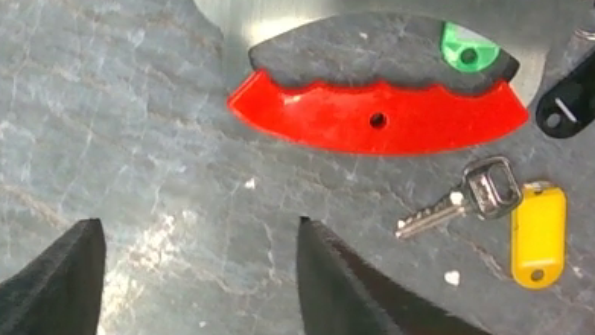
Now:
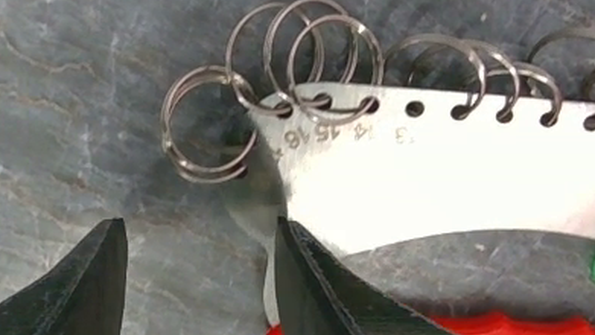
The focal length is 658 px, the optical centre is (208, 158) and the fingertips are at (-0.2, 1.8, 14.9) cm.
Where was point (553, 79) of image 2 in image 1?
out of view
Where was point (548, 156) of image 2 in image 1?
out of view
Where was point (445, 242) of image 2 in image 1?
[338, 31]
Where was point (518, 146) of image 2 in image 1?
out of view
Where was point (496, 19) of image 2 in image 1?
out of view
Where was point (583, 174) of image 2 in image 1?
out of view
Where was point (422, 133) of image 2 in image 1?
out of view
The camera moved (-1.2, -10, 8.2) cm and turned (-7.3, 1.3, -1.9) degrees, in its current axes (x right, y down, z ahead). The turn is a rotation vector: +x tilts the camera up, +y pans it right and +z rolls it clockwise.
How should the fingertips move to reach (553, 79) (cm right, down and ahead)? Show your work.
Same point in image 1: out of view, so can't triangulate
Depth by eye: about 13.5 cm
Right of the camera = (x - centre x) * depth / focal length = (553 - 208) * 13.5 / 658 = 7.1 cm
Down from the camera = (y - centre y) * depth / focal length = (79 - 158) * 13.5 / 658 = -1.6 cm
Offset = (right, down, depth) - fingertips = (7.1, -1.6, 13.5) - (-0.2, 1.8, 14.9) = (7.3, -3.4, -1.4) cm
Between the fingers? no
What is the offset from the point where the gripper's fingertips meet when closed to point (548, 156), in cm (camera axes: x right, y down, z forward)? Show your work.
Same point in image 1: out of view, so can't triangulate
Depth by eye: about 14.8 cm
Right of the camera = (x - centre x) * depth / focal length = (548 - 208) * 14.8 / 658 = 7.6 cm
Down from the camera = (y - centre y) * depth / focal length = (156 - 158) * 14.8 / 658 = 0.0 cm
Offset = (right, down, depth) - fingertips = (7.6, 0.0, 14.8) - (-0.2, 1.8, 14.9) = (7.8, -1.8, -0.1) cm
Between the fingers? no
